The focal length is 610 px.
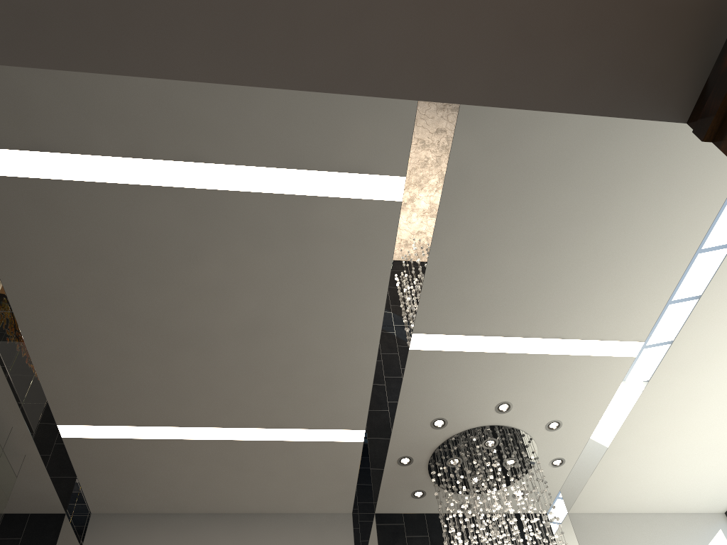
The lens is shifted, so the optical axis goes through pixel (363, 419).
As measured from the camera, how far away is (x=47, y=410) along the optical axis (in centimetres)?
616

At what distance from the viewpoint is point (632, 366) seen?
6.28 metres

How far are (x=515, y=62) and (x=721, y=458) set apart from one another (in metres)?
7.71

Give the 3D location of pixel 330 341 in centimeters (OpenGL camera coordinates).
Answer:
(-31, 73, -576)

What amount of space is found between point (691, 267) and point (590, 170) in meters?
1.49

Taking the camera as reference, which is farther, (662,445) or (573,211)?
(662,445)

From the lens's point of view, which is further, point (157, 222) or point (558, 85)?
point (157, 222)

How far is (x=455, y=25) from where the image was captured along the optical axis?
45.0 inches

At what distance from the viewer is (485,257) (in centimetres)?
520

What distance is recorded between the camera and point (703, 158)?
15.4 feet

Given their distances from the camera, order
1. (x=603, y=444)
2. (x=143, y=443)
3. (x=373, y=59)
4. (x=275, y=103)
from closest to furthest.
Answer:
1. (x=373, y=59)
2. (x=275, y=103)
3. (x=143, y=443)
4. (x=603, y=444)

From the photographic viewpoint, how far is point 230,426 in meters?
6.52

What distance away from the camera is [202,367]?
5.88m

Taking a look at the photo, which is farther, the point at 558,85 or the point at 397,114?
the point at 397,114

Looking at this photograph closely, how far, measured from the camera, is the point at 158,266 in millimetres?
5035

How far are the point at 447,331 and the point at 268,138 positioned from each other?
2.35m

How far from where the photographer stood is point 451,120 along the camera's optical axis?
4336 millimetres

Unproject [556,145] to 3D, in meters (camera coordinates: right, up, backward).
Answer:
(1.43, 2.02, -4.53)

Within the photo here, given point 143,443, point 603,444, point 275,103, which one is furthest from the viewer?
point 603,444

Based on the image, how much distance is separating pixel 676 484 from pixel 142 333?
6716mm

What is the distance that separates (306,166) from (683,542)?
687 cm

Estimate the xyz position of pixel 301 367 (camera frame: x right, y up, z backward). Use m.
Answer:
(-0.61, 0.50, -5.98)

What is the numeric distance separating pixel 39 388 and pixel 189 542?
251cm
